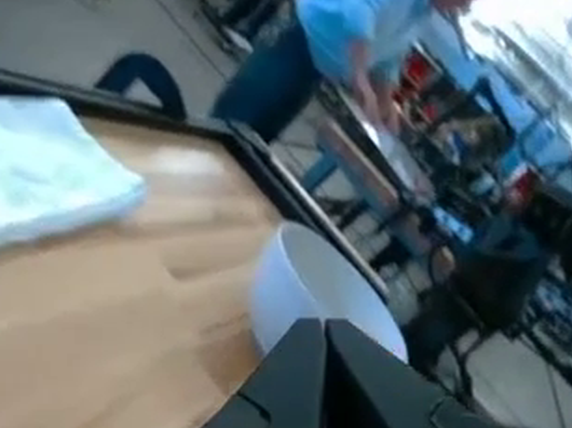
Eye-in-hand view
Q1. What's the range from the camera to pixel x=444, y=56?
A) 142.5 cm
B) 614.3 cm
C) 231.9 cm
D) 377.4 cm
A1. D

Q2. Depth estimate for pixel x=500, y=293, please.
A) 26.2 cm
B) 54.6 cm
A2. B

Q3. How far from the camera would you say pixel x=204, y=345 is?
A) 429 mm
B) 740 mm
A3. A

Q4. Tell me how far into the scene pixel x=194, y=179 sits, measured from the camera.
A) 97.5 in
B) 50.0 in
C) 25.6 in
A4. C

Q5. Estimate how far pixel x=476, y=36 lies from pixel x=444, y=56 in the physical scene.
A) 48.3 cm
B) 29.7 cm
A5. A

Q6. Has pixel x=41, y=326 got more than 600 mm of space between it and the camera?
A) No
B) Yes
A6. A

